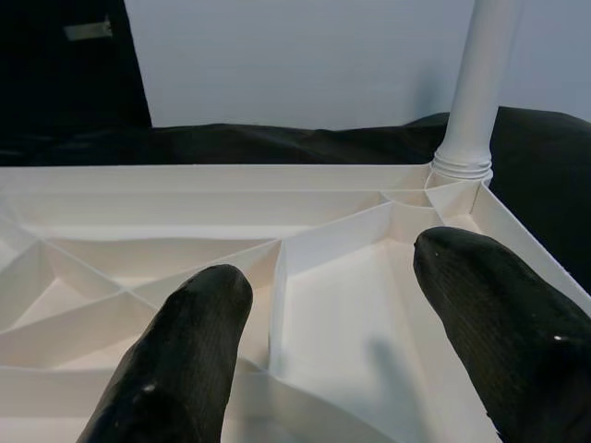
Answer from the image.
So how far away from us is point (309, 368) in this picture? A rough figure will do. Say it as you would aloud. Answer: One hundred seventy-nine millimetres
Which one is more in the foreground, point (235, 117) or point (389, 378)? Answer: Point (389, 378)
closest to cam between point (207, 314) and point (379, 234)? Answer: Point (207, 314)
